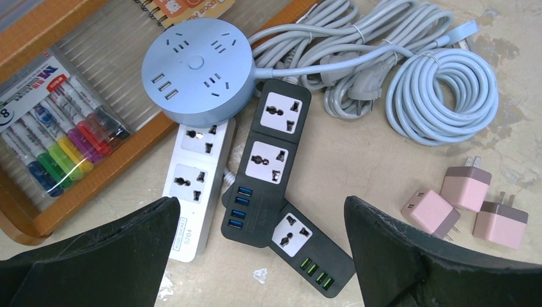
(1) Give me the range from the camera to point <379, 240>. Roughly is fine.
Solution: Close to 0.10m.
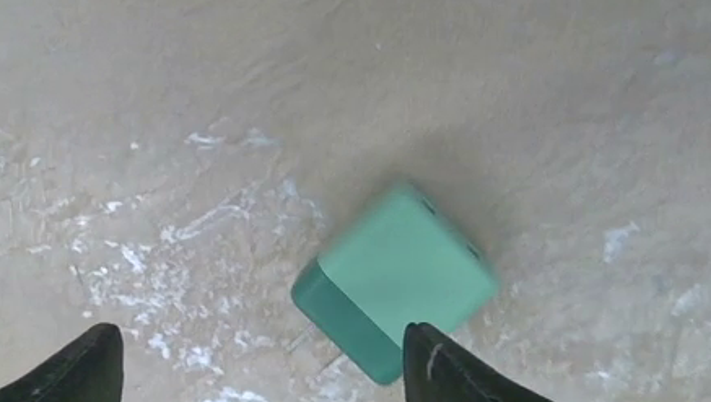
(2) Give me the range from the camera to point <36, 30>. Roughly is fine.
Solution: Close to 0.22m.
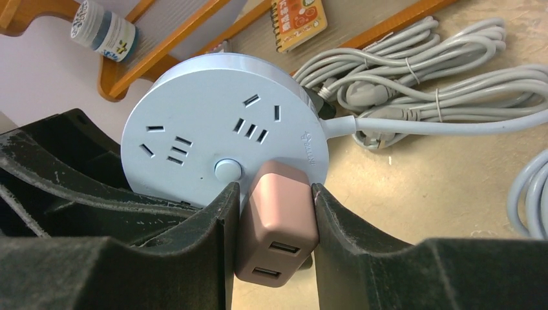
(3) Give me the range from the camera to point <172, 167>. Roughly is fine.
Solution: Close to 0.14m.
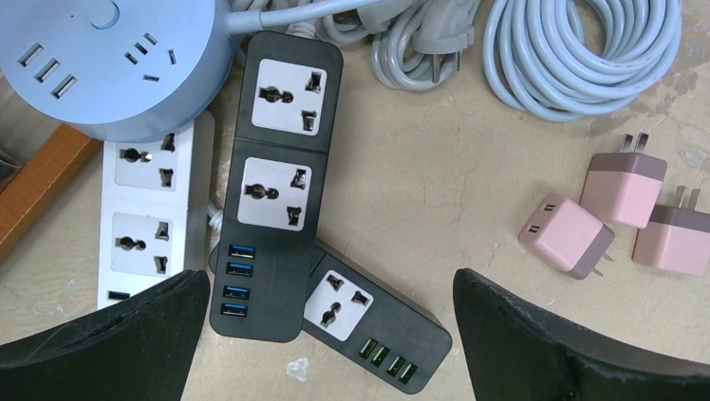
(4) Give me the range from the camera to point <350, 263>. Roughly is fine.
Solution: Close to 0.26m.
